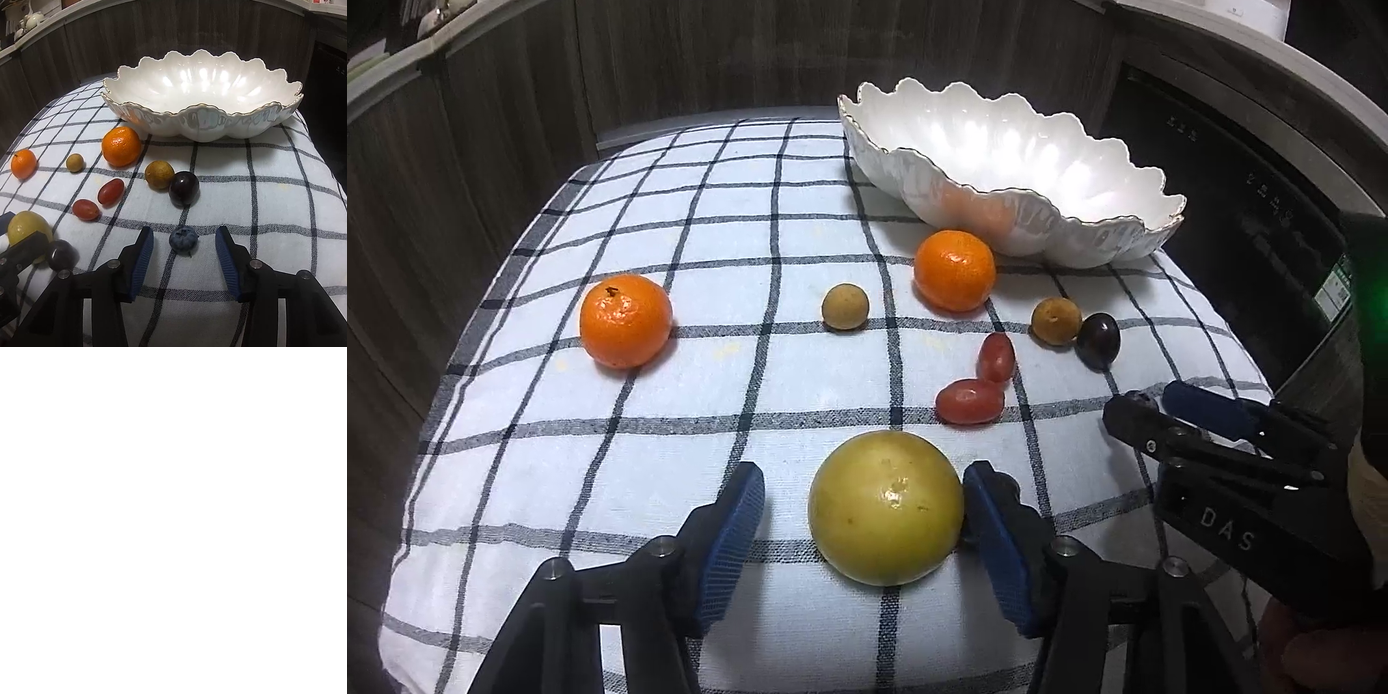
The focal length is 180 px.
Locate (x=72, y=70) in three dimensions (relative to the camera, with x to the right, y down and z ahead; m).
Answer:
(-0.474, -0.485, 0.616)

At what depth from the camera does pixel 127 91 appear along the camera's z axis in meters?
0.25

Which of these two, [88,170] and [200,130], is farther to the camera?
[88,170]

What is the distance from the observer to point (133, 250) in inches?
3.28

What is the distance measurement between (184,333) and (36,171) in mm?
267

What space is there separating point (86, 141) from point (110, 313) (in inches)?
9.31

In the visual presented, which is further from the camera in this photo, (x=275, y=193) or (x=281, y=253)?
(x=275, y=193)

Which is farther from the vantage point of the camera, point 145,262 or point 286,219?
point 286,219

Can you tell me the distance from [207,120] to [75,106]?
1.062ft

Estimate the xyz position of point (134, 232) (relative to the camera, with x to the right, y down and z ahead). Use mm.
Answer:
(-33, 48, 136)

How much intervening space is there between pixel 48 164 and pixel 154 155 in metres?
0.16

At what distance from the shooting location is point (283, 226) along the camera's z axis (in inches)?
4.80

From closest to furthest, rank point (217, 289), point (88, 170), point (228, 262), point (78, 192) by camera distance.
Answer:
point (228, 262) → point (217, 289) → point (78, 192) → point (88, 170)

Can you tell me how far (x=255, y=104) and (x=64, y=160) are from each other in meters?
0.30

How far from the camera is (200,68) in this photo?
315 millimetres

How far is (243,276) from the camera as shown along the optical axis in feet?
0.20

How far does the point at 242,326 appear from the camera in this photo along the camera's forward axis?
2.96 inches

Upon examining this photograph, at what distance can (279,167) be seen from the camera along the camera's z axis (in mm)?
163

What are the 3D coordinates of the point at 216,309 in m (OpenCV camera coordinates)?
(0.027, 0.091, 0.089)

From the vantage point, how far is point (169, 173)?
0.15m

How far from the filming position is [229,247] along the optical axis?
0.09m

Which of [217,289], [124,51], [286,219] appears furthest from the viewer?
[124,51]

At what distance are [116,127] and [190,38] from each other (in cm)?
51.4
